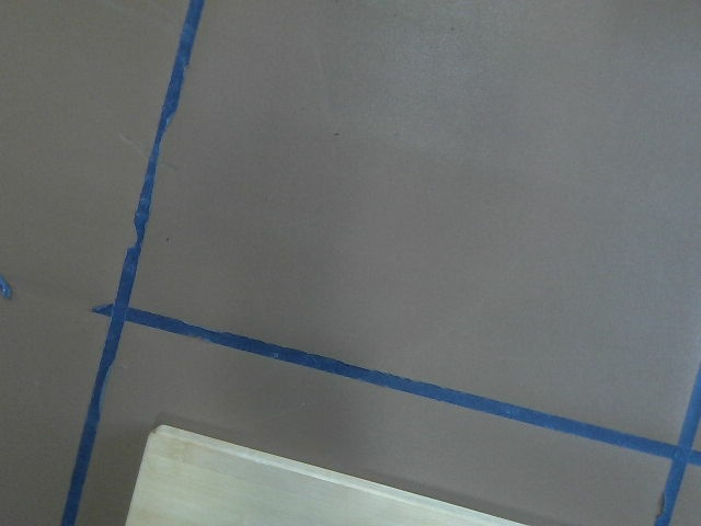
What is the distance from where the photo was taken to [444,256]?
13.88 inches

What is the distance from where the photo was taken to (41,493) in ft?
1.181

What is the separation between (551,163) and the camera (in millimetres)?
350

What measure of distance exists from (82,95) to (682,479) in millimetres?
499

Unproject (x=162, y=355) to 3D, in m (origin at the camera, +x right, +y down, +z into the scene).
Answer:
(-0.133, 0.066, 0.357)

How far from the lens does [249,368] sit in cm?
35.6

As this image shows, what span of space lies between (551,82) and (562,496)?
0.288 metres

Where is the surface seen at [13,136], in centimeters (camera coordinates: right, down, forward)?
(-23.9, -8.8, 35.7)

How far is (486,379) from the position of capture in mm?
353

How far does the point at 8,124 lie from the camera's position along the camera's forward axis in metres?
0.357

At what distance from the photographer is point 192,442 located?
345mm

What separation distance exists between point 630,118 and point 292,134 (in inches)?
9.19

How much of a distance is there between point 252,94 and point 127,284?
15.9 centimetres

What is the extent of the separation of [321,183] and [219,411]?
0.176 meters

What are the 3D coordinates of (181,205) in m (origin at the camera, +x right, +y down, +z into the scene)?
(-0.120, -0.039, 0.355)

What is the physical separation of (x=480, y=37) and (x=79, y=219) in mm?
307

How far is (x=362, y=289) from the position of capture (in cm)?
35.4

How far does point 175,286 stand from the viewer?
356mm
